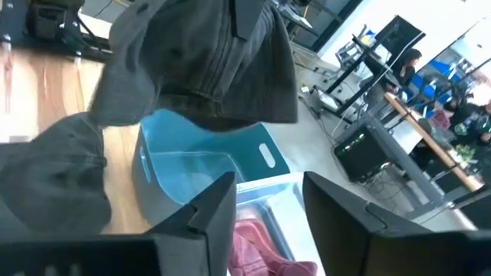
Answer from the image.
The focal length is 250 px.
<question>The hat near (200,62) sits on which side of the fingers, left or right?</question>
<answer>Left, that's it.</answer>
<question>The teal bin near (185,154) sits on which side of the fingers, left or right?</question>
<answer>Left, that's it.</answer>
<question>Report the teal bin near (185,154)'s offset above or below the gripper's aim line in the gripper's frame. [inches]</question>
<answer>It's 6 in down in the gripper's frame.</answer>
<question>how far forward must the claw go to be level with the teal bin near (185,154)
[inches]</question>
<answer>Looks like 15 in.</answer>
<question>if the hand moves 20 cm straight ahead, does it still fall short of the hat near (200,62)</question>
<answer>no</answer>
